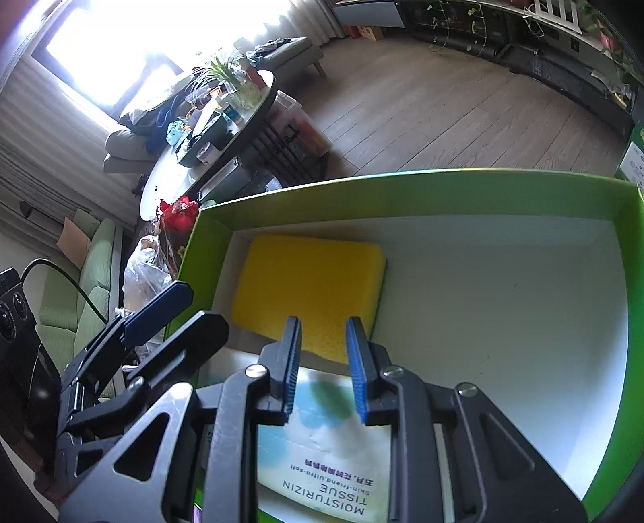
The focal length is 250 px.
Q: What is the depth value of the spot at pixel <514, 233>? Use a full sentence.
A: The spot at pixel <514, 233> has a depth from the camera of 105 millimeters.
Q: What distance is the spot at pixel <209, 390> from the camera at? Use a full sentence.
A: The spot at pixel <209, 390> sits 66 millimeters from the camera.
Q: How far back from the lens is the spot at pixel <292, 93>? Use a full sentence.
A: From the viewpoint of this photo, the spot at pixel <292, 93> is 1402 millimeters away.
